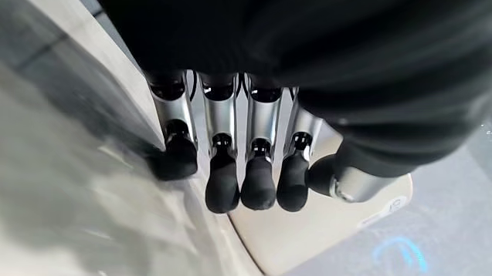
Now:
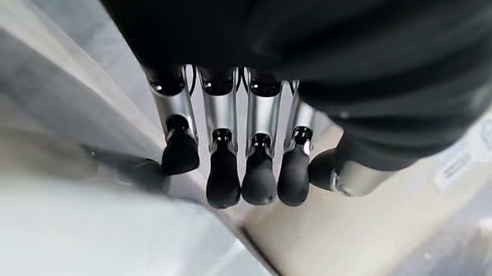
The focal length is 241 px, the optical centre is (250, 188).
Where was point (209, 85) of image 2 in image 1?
on the gripper
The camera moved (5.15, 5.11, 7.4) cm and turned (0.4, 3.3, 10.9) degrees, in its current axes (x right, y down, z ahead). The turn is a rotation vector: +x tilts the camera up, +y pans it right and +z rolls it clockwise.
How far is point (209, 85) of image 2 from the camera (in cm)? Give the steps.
Match in image 1: it moves with the camera, so can't triangulate
Estimated depth ≈ 11.4 cm
